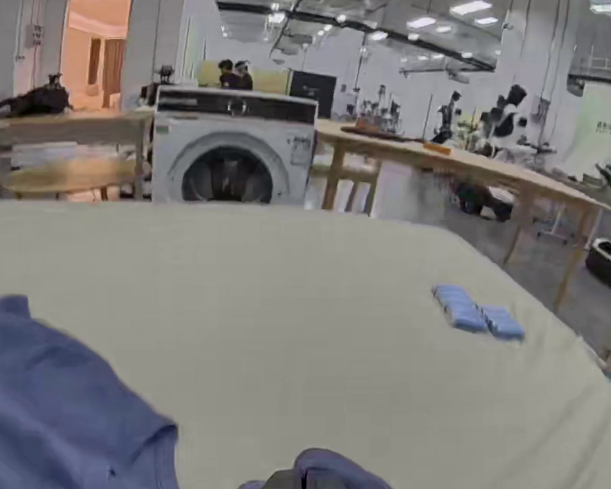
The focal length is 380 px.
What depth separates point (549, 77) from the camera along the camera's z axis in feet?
17.481

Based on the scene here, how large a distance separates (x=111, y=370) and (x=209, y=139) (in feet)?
3.781

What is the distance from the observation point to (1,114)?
1.326 meters

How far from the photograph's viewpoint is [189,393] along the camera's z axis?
34.5 cm

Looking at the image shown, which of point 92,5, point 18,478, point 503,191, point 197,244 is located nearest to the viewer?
point 18,478

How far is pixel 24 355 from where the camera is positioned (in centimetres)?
30.6

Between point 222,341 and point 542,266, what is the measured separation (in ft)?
10.849

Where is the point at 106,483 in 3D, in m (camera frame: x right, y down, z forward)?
(-0.148, 0.169, 0.218)

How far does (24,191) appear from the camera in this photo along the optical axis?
1.349 metres

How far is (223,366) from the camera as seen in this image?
0.392 meters

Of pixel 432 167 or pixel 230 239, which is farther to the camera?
pixel 432 167

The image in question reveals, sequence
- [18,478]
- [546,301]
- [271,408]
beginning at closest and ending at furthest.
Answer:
[18,478] < [271,408] < [546,301]

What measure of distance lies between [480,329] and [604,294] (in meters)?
3.134

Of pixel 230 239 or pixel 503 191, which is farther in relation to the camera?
pixel 503 191

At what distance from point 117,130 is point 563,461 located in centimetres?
166.5

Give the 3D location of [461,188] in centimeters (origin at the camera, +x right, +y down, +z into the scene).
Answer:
(172.1, -66.4, 406.8)

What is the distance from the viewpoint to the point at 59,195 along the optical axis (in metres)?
1.391

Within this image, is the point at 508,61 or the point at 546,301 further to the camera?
the point at 508,61

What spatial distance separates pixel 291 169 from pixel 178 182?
0.429m

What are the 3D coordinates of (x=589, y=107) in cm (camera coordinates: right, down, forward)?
(369.0, -197.2, 403.5)

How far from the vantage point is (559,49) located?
5.130 m

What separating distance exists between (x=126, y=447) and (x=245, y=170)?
1.274 meters

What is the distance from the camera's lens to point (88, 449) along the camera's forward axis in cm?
24.3
